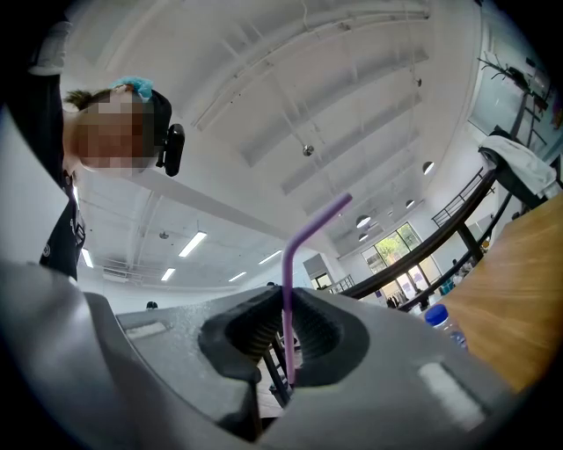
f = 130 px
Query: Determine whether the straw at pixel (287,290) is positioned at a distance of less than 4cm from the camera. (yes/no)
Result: no
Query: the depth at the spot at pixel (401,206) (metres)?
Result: Roughly 5.361m.
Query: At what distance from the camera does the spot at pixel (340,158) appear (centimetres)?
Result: Somewhere near 338.0cm.
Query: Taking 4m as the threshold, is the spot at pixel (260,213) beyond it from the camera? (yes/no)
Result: no
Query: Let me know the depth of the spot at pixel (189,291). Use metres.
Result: Roughly 4.843m.
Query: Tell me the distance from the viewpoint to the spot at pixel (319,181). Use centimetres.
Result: 384.2cm, roughly.
